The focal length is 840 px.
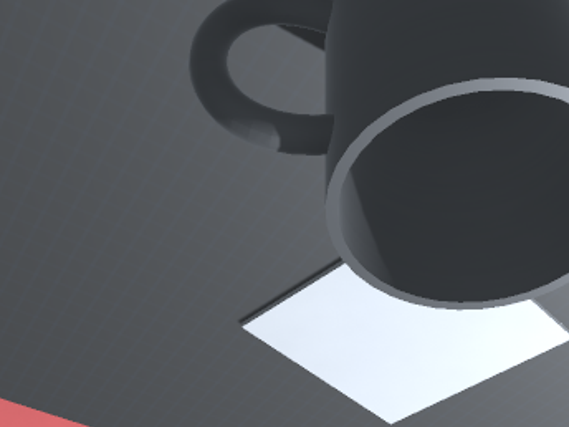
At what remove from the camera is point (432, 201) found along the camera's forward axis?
0.811 feet

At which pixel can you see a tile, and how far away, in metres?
(399, 341), 0.382 metres

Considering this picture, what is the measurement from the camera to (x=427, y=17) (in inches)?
7.64

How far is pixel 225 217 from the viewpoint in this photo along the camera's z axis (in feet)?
1.10

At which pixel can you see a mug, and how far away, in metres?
[462, 161], 0.260 metres

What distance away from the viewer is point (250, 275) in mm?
359

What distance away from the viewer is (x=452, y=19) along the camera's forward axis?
0.625ft

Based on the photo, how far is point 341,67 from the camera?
8.34 inches

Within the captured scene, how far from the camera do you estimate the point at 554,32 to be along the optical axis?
190mm
